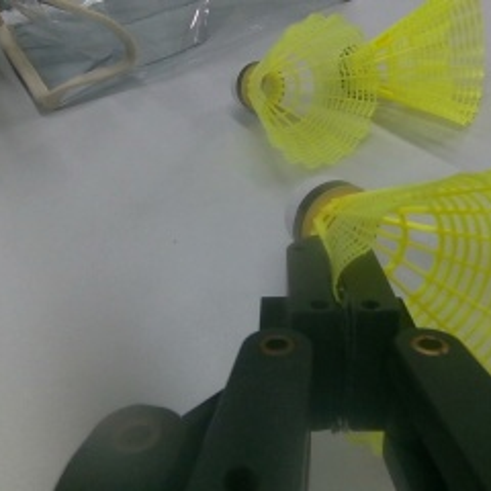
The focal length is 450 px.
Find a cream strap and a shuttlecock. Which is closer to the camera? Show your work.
Cream strap: at (46, 97), depth ≈ 27.9 cm
Shuttlecock: at (314, 86), depth ≈ 23.2 cm
Comparison: 23.2 < 27.9
Answer: shuttlecock
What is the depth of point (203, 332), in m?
0.16
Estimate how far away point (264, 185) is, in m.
0.21
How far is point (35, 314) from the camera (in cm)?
17.5
